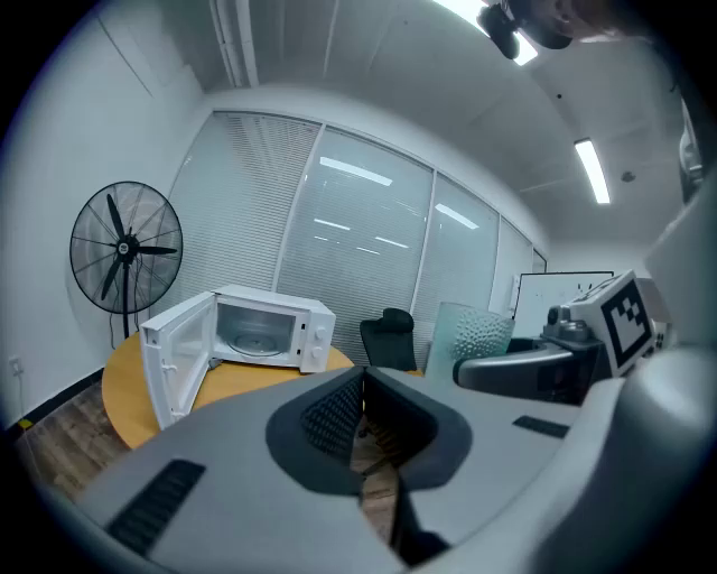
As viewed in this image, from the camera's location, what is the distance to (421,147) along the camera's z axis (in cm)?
136.2

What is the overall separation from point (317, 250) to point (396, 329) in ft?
2.598

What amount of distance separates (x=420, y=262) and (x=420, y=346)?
0.767 meters

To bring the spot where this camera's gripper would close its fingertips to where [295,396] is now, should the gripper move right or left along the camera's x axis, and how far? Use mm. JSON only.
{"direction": "left", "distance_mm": 38}

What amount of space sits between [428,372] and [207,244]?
1.454m

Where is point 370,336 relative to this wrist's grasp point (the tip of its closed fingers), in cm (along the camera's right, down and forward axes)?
(5.9, 28.2, 97.8)

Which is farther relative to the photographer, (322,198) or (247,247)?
(322,198)

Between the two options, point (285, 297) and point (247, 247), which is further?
point (247, 247)

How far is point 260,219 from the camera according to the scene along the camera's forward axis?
1049 millimetres

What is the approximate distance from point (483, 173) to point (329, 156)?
6.272 feet

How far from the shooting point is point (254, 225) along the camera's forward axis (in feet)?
3.421

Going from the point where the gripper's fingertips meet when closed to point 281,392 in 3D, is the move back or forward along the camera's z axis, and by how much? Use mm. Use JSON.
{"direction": "back", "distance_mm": 42}

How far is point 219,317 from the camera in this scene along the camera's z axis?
498mm

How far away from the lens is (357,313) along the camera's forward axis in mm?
1279

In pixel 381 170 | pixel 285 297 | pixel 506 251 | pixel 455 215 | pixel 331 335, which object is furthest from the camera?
pixel 506 251

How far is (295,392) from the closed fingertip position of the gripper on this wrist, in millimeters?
56

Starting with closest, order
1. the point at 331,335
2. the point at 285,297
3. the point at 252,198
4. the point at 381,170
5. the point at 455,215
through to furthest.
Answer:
the point at 331,335
the point at 285,297
the point at 252,198
the point at 381,170
the point at 455,215

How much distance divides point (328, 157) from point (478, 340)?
1.517 meters

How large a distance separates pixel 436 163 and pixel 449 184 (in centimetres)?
25.9

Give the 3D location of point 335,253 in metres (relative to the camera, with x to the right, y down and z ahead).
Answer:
(-0.179, -0.235, 1.208)

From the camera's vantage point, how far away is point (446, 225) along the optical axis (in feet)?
4.841

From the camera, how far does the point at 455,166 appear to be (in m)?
1.489

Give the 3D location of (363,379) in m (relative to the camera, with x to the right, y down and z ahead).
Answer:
(0.002, 0.060, 0.101)

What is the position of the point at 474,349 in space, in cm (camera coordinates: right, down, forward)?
(9.2, 5.1, 11.6)

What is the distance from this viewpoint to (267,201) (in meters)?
1.052

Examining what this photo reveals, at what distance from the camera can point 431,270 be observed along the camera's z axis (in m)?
1.445

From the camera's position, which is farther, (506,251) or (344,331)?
(506,251)
